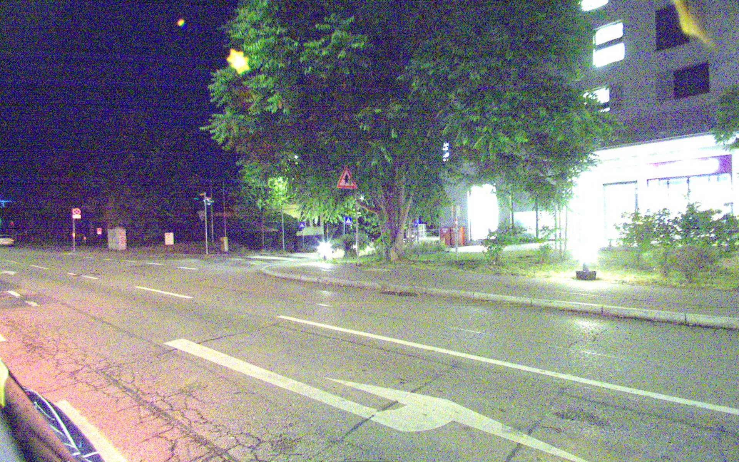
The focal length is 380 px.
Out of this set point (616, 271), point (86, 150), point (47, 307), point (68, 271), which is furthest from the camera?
point (86, 150)

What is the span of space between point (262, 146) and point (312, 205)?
14.7 ft

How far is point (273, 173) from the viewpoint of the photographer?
13666 mm

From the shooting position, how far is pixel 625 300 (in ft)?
21.5

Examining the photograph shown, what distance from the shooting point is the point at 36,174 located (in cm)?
4437

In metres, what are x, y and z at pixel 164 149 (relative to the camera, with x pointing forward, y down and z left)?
(29.28, -5.92, 15.22)

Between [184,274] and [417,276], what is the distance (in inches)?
325

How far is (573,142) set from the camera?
36.2 feet

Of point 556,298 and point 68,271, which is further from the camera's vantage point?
point 68,271

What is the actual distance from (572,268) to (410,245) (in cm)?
807

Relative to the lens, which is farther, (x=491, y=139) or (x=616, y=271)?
(x=616, y=271)

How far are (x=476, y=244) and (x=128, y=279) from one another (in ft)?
60.9

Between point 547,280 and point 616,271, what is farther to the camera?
point 616,271

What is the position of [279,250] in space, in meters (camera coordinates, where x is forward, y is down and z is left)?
(38.74, 2.08, 8.48)

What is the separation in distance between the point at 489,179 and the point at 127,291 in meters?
10.5

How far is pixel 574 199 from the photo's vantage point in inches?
407

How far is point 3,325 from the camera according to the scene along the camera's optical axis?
616 centimetres

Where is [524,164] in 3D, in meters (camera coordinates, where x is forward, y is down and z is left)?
(12.06, -1.98, -5.06)

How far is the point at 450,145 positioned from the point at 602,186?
11281mm

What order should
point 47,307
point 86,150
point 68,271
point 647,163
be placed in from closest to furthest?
point 47,307 < point 68,271 < point 647,163 < point 86,150

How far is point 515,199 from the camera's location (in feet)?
41.7

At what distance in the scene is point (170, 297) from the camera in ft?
27.5

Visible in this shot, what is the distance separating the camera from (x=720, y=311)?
223 inches
